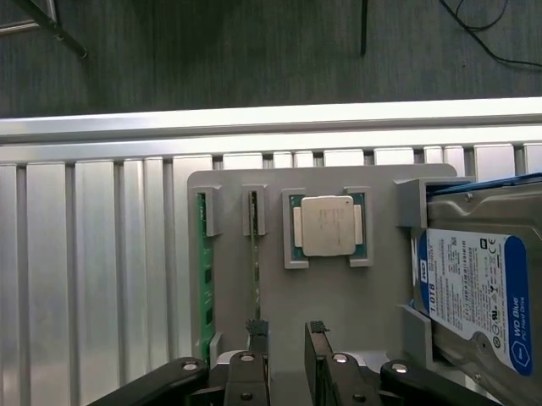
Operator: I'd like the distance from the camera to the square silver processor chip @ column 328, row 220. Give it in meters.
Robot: 0.241 m
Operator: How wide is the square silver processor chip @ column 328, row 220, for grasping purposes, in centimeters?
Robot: 3.7 cm
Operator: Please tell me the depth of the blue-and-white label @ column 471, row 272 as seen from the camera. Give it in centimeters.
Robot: 17.3 cm
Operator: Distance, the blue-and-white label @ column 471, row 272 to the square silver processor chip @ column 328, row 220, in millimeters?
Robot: 96 mm
